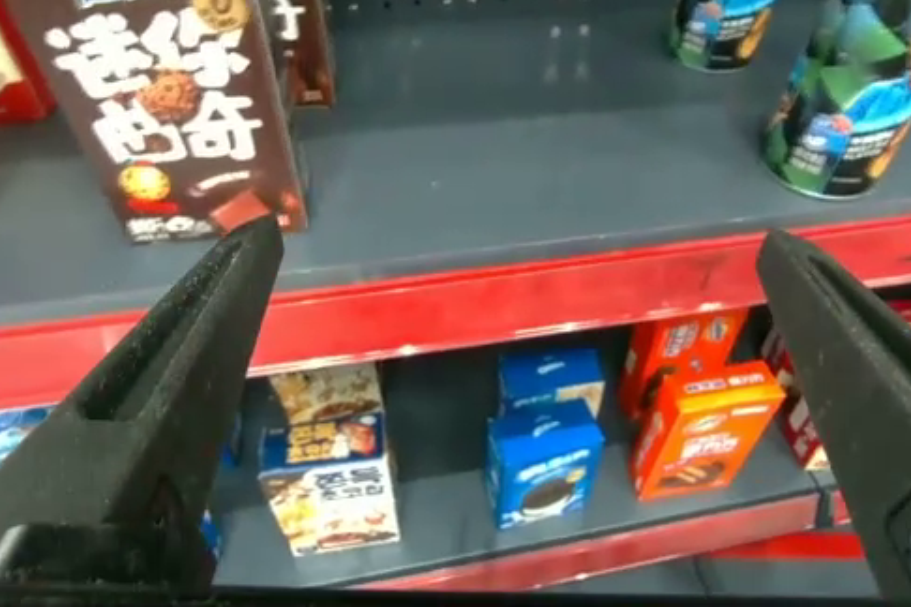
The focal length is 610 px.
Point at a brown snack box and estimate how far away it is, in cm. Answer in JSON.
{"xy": [130, 4], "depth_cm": 23.7}
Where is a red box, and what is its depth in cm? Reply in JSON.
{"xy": [681, 343], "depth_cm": 66.1}
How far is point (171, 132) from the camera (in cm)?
27.8
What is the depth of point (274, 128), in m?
0.284
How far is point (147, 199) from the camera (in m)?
0.301
